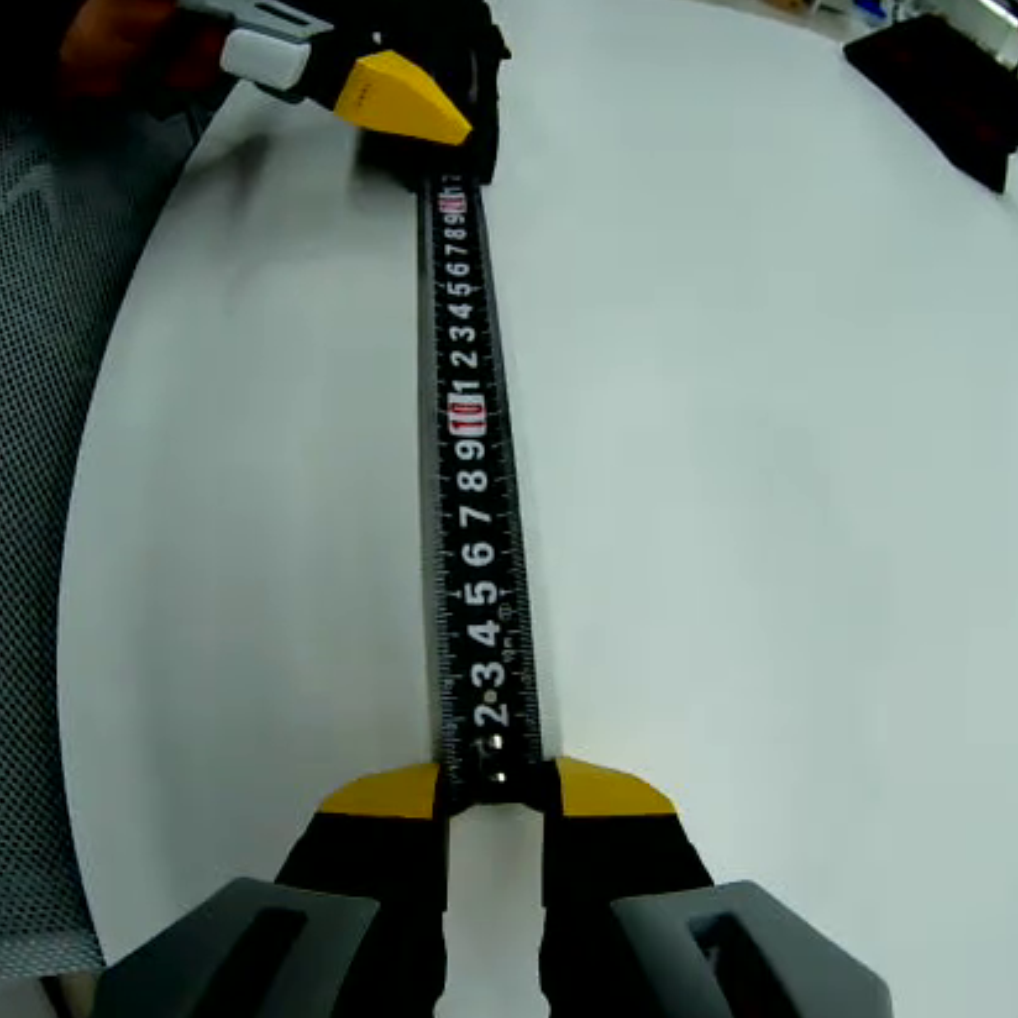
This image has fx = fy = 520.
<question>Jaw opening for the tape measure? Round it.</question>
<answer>Looks like 2 cm.</answer>
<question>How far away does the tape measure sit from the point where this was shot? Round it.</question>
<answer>That's 12 cm.</answer>
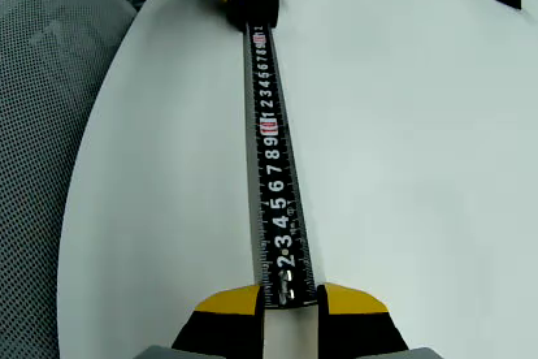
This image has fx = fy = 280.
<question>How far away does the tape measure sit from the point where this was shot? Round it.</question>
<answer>That's 12 cm.</answer>
